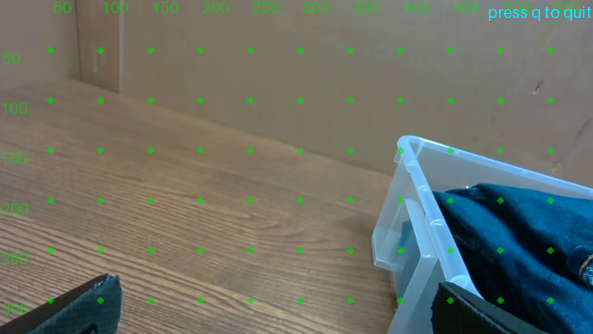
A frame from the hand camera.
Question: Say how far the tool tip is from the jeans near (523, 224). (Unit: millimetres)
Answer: 281 millimeters

